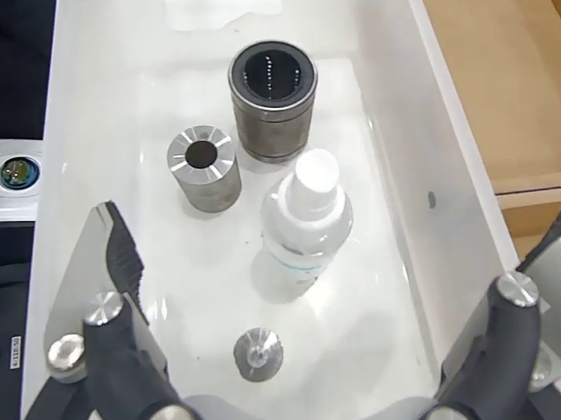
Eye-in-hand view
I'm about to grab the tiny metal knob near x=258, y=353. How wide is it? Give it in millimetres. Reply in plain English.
I'd say 23 millimeters.

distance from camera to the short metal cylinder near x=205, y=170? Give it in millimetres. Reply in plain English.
That's 210 millimeters.

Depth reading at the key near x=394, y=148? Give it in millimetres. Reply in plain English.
I can't answer that: there isn't a key in the photo.

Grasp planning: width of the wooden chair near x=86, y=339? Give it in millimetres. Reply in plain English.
I can't spot any wooden chair.

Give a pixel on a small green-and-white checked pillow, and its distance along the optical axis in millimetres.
The camera can't see the small green-and-white checked pillow from here.

